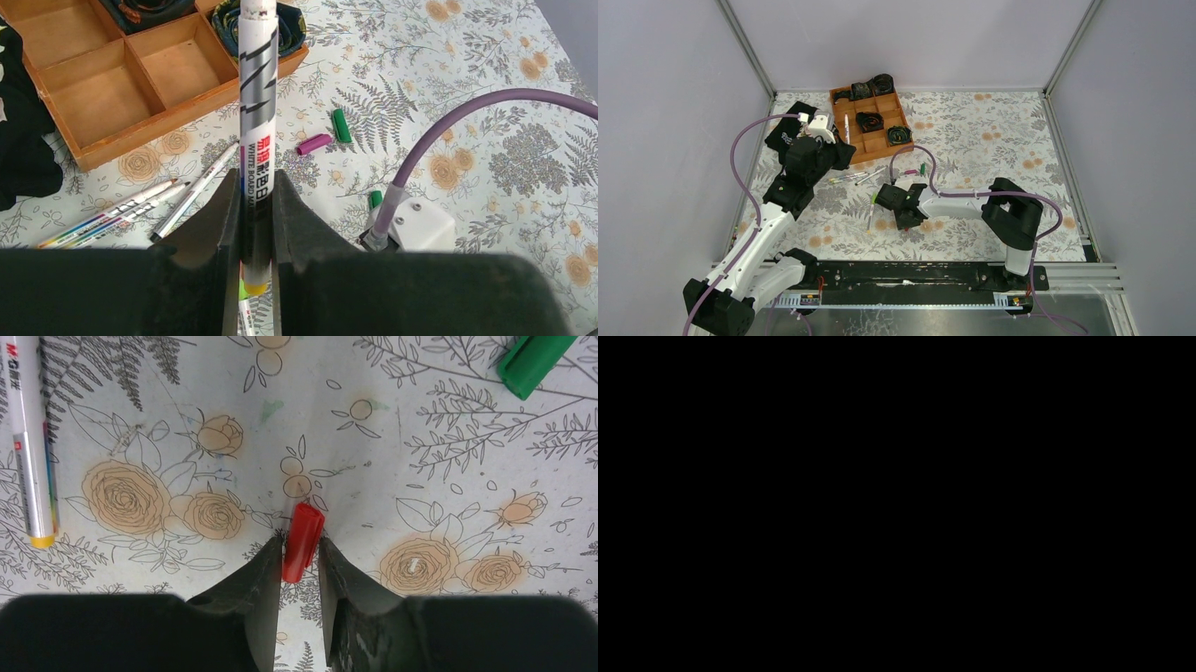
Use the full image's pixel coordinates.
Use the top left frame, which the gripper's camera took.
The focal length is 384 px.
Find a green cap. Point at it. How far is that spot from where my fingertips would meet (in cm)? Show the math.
Where the fingertips would meet: at (257, 177), depth ~ 14.9 cm
Green cap: at (341, 126), depth ~ 45.1 cm
Ahead = object depth - fingertip depth = 45.1 - 14.9 = 30.2 cm
Right of the fingertips ~ 9.3 cm
Down from the fingertips ~ -2.1 cm
Straight-line distance = sqrt(ahead**2 + right**2 + down**2) = sqrt(30.2**2 + 9.3**2 + (-2.1)**2) = 31.7 cm
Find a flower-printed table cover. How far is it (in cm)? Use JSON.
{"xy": [464, 17], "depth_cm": 61.0}
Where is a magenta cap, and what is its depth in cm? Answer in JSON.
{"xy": [314, 143], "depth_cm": 43.1}
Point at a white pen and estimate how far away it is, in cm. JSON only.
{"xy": [257, 43], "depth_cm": 9.3}
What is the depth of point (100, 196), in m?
0.35
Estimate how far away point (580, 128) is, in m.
0.60
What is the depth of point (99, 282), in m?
0.03
